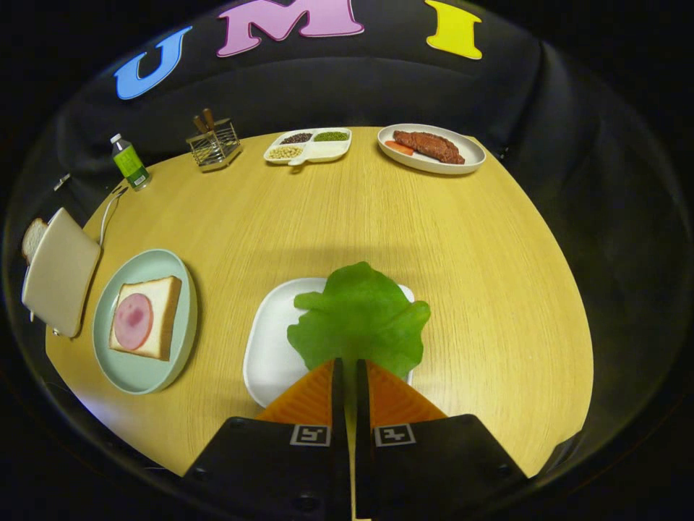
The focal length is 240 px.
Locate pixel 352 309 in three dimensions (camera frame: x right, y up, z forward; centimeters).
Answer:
(0.4, -4.3, 18.0)

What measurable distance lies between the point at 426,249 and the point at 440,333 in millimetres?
108

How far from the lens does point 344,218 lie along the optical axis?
289 mm

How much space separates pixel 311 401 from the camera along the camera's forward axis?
8.9cm

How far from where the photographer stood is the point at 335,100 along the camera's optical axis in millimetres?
488

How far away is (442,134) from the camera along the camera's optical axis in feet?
1.402

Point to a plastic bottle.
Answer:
[129, 161]

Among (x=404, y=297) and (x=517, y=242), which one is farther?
(x=517, y=242)

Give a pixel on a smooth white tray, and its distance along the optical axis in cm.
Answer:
[270,347], 18.9 cm

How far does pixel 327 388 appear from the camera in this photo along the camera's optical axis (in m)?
0.104

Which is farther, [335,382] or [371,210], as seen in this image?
[371,210]

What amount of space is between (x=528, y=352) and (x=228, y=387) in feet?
0.940

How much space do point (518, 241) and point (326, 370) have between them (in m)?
0.288

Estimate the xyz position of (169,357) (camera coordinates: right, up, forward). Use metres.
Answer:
(-0.183, -0.110, 0.171)

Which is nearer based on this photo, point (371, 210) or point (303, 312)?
point (303, 312)

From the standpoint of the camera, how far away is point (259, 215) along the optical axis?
307 mm

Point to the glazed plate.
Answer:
[134,369]

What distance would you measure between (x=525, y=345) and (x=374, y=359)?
156mm

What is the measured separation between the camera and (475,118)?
1.696ft

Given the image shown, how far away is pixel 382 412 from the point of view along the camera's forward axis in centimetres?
8.1

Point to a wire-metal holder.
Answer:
[215, 147]
